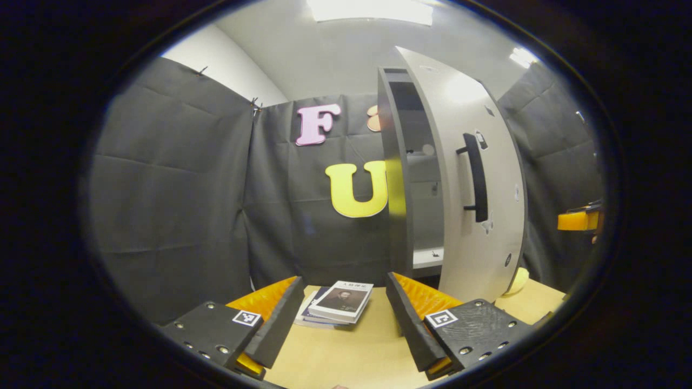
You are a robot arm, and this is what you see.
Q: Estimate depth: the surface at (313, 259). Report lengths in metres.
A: 0.943 metres.
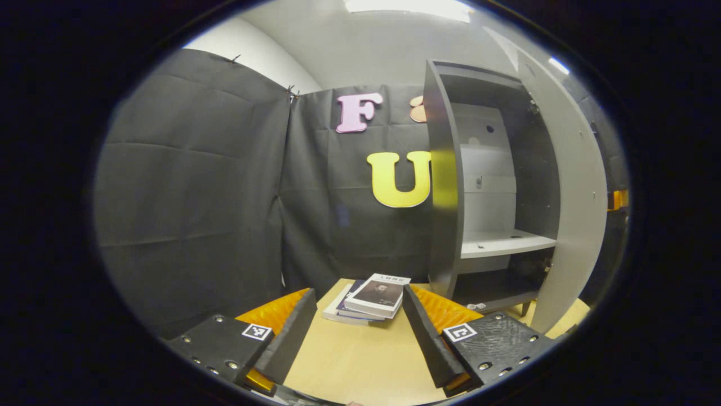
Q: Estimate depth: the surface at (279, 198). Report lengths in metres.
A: 1.026 metres.
